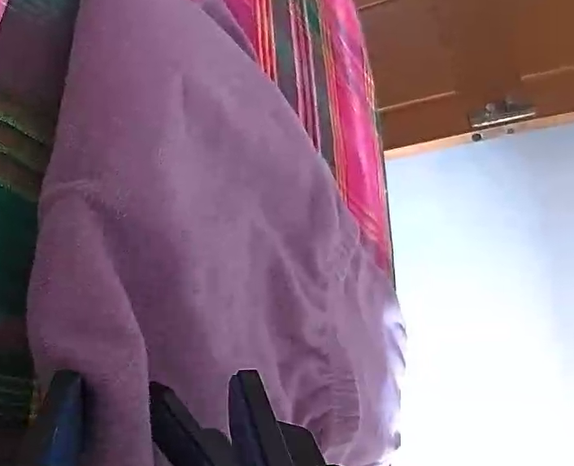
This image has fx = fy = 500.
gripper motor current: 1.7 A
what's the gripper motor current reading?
1.7 A
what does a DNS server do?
It translates domain names into IP addresses so computers can find each other on a network.
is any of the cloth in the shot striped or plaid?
Yes, there is striped or plaid cloth in the shot.
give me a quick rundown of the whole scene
A soft purple garment lies across a brightly striped, plaid-like cloth in pink, green and other colors. Black gripper fingers show along the bottom edge. Brown wood with a metal latch or hinge and a bright pale area are on the right.
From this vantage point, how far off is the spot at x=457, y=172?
The spot at x=457, y=172 lies at roughly 154 centimeters from the camera.
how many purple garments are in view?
There is one purple garment in view.
